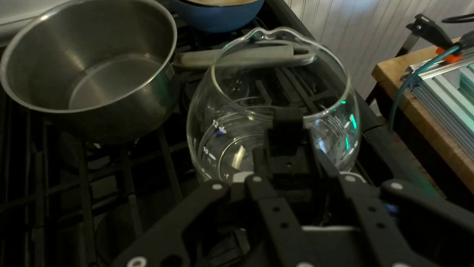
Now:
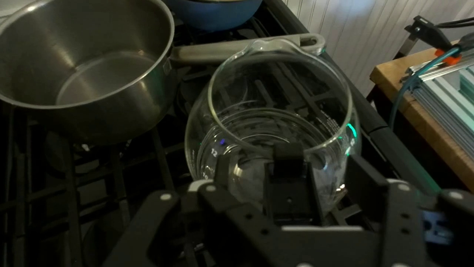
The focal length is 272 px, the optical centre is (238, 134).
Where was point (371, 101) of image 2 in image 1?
[372, 100]
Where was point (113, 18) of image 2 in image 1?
[121, 23]
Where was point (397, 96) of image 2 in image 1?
[398, 94]
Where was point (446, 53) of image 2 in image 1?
[446, 52]
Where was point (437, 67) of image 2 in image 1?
[438, 65]
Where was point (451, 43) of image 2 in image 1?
[452, 41]
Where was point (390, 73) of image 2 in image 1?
[391, 71]
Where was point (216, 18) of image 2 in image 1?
[218, 21]
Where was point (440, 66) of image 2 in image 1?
[441, 64]
